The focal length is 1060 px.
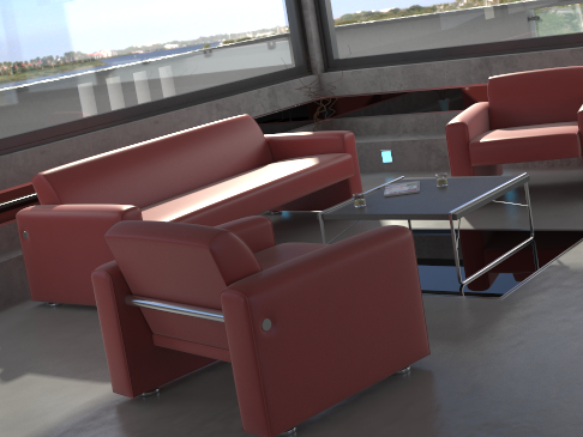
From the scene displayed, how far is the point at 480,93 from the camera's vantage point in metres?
9.76

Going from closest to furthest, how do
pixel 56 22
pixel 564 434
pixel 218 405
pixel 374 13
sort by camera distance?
pixel 564 434, pixel 218 405, pixel 56 22, pixel 374 13

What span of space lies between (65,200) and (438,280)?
2560 millimetres

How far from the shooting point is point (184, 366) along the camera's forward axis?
5.29 meters

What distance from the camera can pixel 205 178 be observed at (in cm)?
815

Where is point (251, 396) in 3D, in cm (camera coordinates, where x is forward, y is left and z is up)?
(437, 16, -72)

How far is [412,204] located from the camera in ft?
21.4

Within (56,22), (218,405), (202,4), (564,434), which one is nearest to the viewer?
(564,434)

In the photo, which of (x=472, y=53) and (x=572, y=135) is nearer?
(x=572, y=135)

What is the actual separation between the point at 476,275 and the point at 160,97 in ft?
12.9

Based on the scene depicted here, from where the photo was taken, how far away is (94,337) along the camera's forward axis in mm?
6331

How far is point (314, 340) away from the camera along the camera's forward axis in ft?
14.7

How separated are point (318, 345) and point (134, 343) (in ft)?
3.38

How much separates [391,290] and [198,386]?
111 cm

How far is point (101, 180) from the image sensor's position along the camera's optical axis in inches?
291

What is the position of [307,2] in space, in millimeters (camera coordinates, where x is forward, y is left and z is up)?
(10651, -164, 2187)

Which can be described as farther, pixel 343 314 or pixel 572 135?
pixel 572 135

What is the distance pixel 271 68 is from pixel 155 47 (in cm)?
161

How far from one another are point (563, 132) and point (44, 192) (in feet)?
12.1

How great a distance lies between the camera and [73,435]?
488cm

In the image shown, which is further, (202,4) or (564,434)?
(202,4)

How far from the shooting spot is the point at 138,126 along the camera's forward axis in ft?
28.9

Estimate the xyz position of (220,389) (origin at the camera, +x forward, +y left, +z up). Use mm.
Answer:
(5140, 338, -811)
